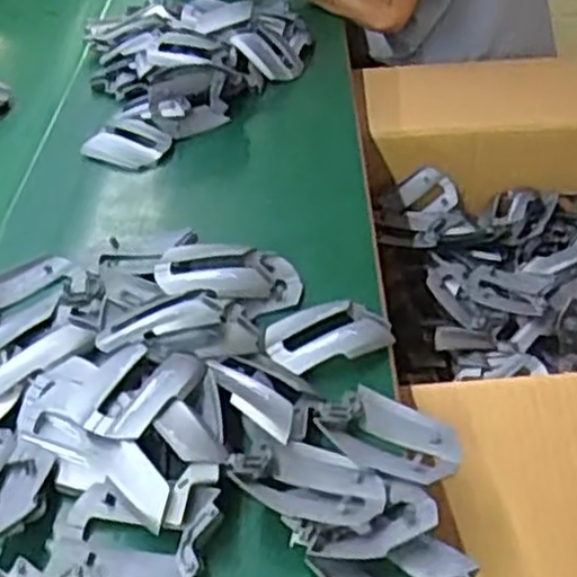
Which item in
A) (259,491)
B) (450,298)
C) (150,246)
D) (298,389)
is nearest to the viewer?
(259,491)

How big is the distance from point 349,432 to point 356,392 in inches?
1.04

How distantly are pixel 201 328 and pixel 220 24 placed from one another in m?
0.474

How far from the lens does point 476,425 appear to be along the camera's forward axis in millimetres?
545

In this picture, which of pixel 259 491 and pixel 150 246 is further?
pixel 150 246

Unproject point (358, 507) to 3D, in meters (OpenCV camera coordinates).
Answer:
(0.038, 0.115, 0.452)

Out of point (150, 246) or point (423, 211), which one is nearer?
point (150, 246)

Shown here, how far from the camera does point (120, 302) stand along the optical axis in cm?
57.7

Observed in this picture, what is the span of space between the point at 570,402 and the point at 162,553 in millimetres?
273

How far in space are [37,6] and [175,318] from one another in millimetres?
1212

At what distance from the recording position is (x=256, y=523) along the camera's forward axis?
446 mm

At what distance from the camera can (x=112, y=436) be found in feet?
1.512

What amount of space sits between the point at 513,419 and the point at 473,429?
0.085ft

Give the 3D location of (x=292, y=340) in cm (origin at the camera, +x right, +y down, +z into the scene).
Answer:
(0.3, 3.3, 54.9)

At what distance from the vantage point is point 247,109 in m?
0.820

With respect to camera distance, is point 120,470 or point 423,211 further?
point 423,211

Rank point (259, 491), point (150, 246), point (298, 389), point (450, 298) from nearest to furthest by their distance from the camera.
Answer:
point (259, 491), point (298, 389), point (150, 246), point (450, 298)

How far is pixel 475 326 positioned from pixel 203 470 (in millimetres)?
386

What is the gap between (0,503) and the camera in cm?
46.0

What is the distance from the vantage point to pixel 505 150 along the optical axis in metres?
0.851

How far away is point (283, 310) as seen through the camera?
1.907 feet

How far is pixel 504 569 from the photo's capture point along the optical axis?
519 millimetres

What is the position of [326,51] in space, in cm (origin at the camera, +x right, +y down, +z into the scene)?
(4.3, -27.0, 93.4)
